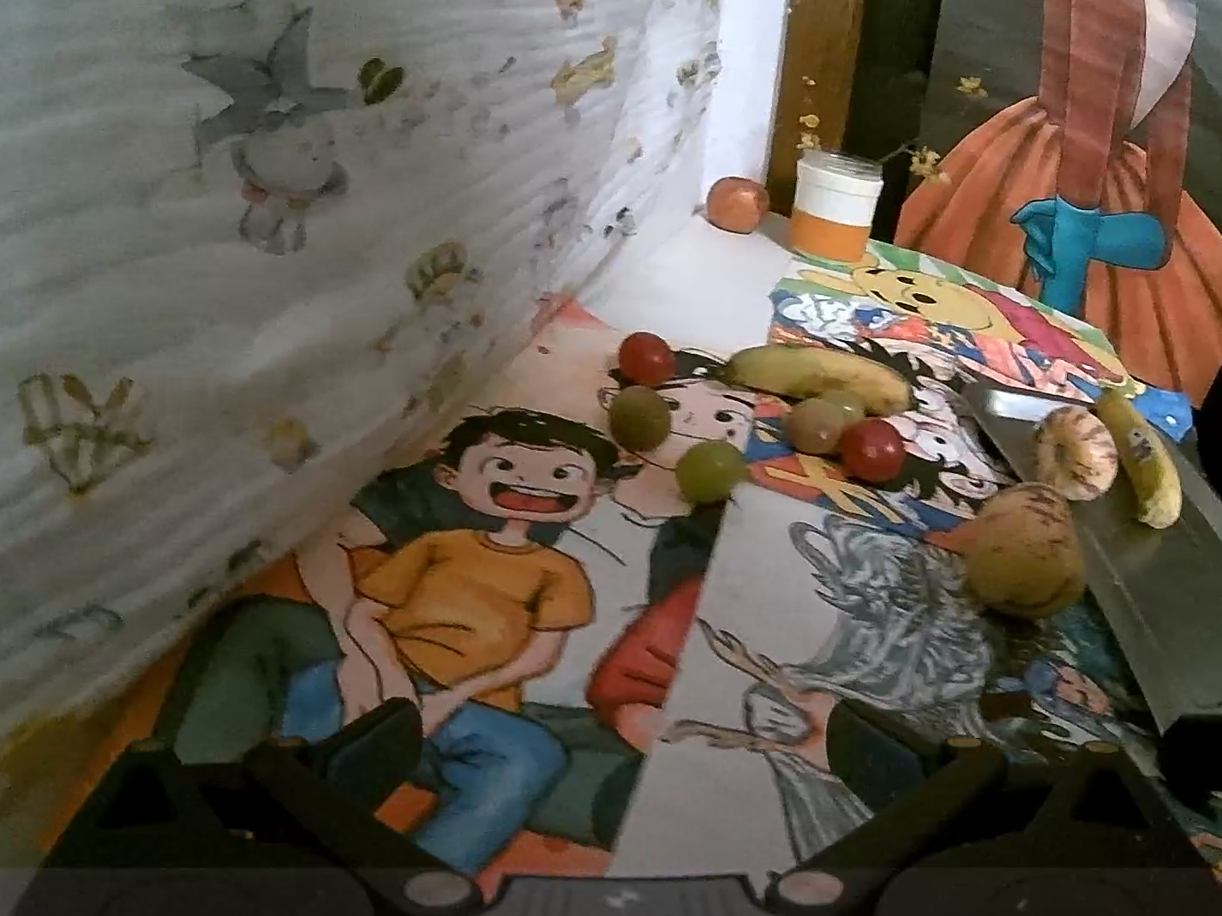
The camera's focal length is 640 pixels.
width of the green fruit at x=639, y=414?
0.027 m.
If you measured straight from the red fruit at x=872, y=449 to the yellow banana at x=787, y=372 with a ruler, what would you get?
0.078 m.
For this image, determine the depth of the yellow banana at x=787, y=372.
0.324 m.
